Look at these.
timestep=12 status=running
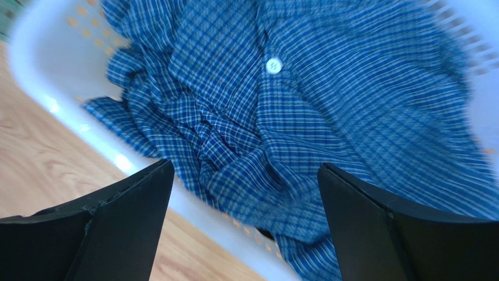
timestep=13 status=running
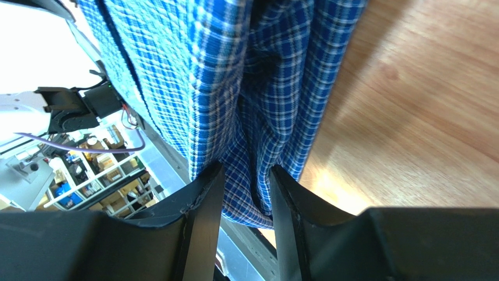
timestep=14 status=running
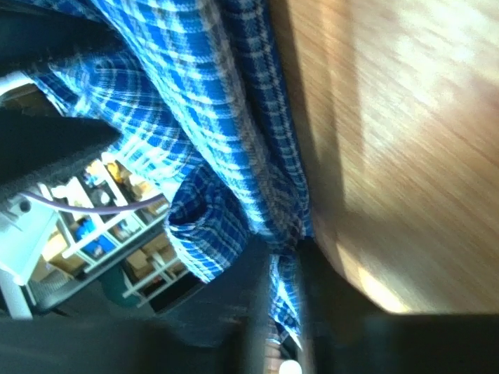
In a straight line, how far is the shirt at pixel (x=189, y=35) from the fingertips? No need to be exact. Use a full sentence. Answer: Measured from the fingertips, the shirt at pixel (x=189, y=35) is 8 cm away.
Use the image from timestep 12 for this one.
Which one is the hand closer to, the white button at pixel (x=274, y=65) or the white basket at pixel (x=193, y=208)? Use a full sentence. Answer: The jaws are nearer to one of the white button at pixel (x=274, y=65) and the white basket at pixel (x=193, y=208), namely the white basket.
